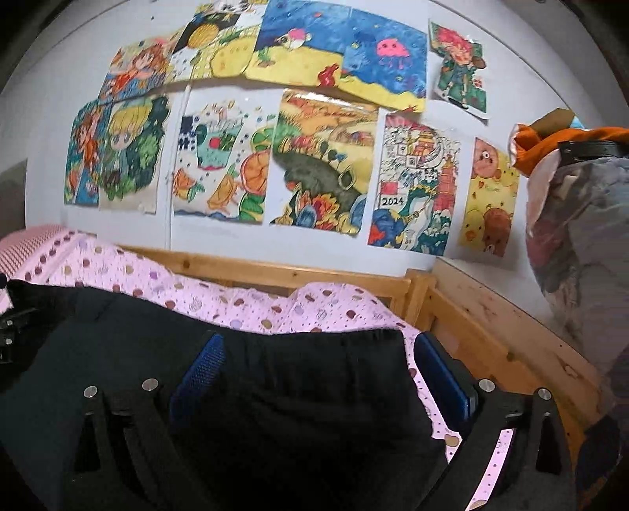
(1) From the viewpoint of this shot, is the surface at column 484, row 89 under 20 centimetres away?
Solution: No.
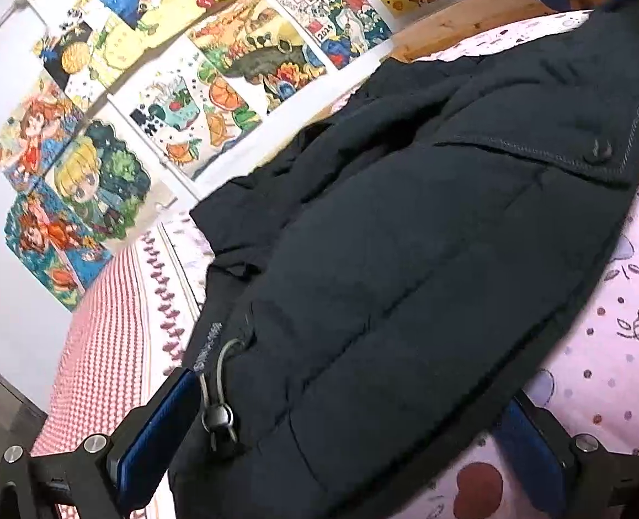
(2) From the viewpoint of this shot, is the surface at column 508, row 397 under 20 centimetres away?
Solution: Yes.
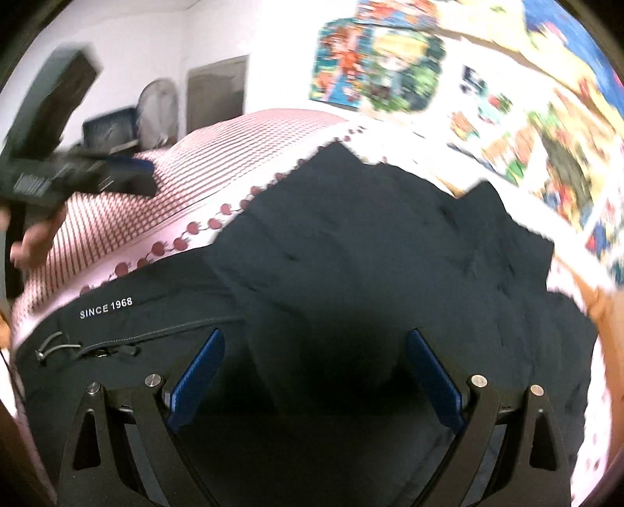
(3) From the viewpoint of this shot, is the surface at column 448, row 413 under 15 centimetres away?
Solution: Yes.
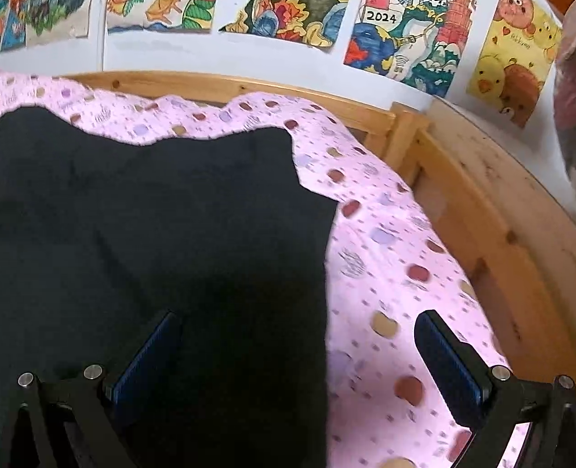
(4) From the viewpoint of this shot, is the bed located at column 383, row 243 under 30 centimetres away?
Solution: Yes.
